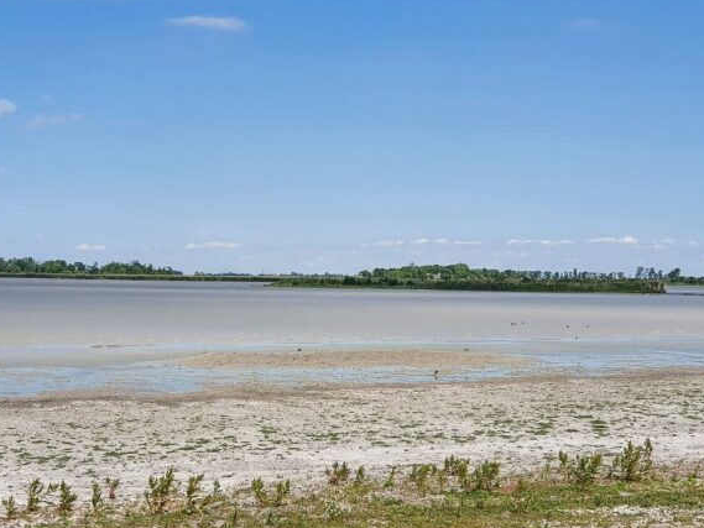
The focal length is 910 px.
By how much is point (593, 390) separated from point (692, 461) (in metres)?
11.5

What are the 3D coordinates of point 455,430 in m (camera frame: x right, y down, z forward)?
(2.30, 3.71, 20.29)

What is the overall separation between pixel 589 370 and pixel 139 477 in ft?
76.7

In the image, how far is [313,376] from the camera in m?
31.1

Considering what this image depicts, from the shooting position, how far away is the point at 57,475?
1525cm

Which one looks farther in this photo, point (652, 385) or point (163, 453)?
point (652, 385)

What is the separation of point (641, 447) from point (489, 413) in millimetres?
6319

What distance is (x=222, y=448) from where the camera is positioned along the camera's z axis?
18.0 meters

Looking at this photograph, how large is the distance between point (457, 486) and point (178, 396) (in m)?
13.0

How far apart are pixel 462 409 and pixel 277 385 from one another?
704 cm

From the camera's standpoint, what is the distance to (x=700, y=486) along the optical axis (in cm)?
1407

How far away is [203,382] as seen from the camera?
29001mm

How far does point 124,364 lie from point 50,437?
51.3ft

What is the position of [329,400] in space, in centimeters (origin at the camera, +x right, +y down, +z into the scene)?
(-61, 374, 2500)

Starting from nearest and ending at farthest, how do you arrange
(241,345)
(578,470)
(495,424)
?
(578,470) < (495,424) < (241,345)

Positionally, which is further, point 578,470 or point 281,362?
point 281,362

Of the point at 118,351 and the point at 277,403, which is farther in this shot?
the point at 118,351

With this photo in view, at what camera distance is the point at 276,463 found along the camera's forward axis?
16457 mm

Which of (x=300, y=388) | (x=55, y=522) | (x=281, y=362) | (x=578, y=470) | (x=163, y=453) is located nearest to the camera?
(x=55, y=522)

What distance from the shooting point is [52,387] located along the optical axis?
88.6ft

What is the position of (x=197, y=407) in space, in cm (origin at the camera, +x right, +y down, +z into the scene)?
(-397, 369, 2329)

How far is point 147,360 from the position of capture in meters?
36.0

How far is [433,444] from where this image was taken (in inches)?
732
